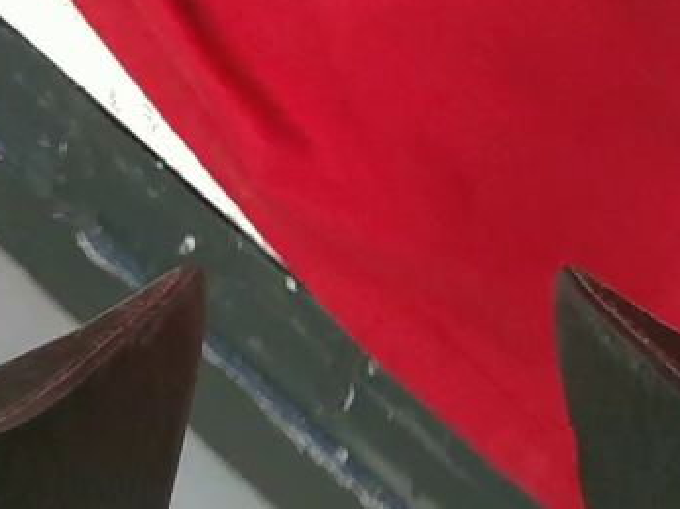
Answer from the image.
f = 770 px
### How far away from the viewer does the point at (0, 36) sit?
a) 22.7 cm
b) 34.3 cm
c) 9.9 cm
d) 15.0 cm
b) 34.3 cm

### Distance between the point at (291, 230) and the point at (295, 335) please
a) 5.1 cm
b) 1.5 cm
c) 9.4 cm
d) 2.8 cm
a) 5.1 cm

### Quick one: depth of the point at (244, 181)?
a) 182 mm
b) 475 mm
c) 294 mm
c) 294 mm

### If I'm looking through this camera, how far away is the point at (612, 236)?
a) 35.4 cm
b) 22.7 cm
b) 22.7 cm

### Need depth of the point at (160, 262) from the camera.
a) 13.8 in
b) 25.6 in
a) 13.8 in

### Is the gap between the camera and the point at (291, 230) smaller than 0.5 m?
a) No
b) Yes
b) Yes

